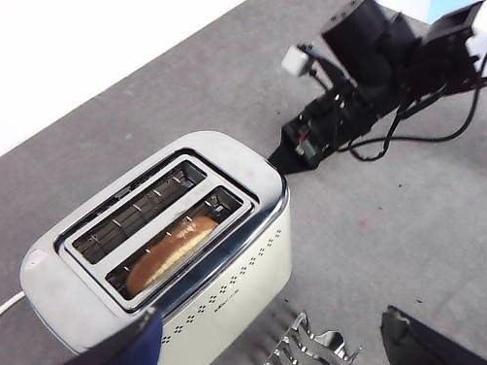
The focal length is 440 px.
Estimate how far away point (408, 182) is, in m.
0.653
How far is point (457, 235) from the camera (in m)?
0.597
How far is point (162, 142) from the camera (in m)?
0.723
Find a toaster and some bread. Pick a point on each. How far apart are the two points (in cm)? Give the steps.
Toaster: at (206, 296), depth: about 39.2 cm
Bread: at (189, 233), depth: about 40.8 cm
Gap across the image: about 5.9 cm
Depth gap = 40.8 - 39.2 = 1.6 cm
Total distance = sqrt(gap across the image^2 + depth gap^2) = sqrt(5.9^2 + 1.6^2) = 6.1 cm
